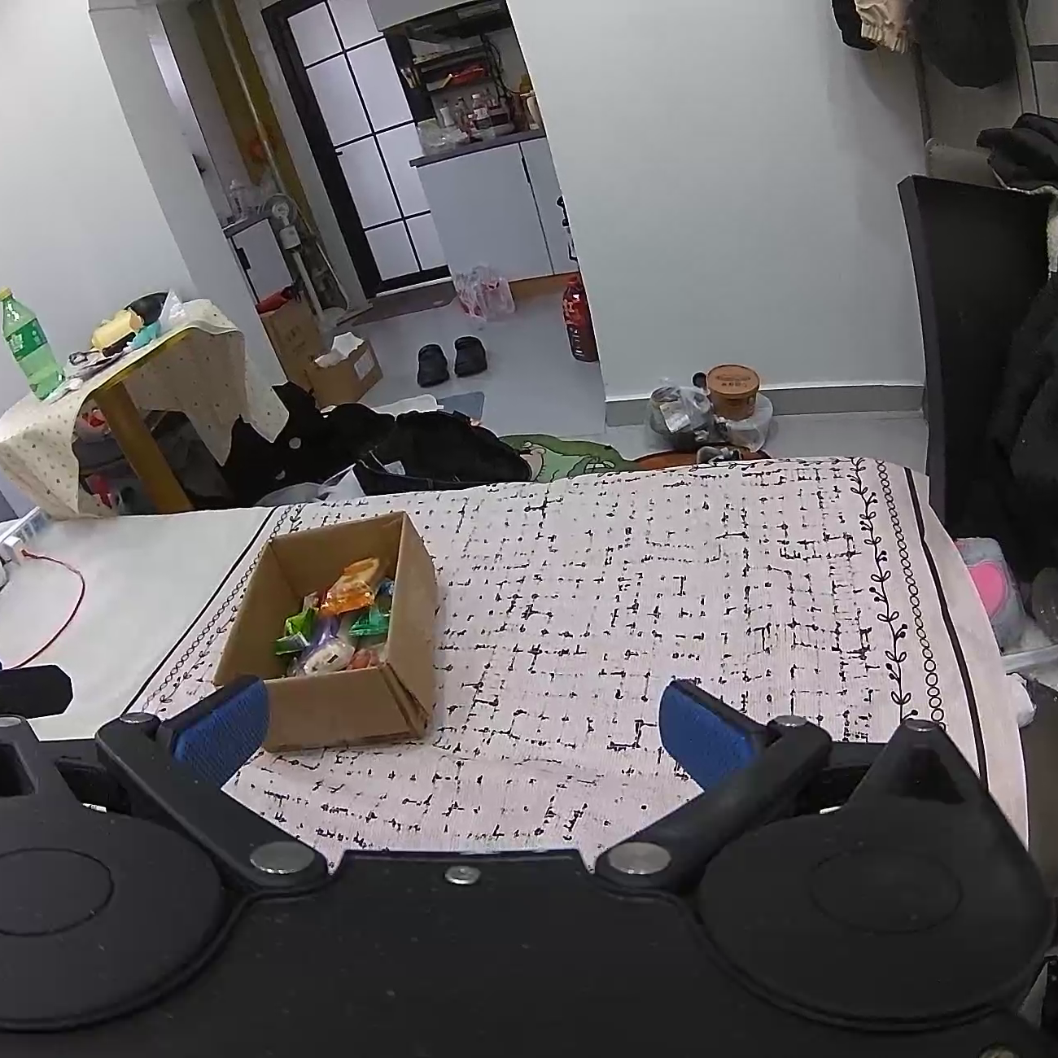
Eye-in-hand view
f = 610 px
estimated depth of the cardboard box @ [384, 703] (mm):
452
the patterned bedspread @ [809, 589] depth (mm):
461
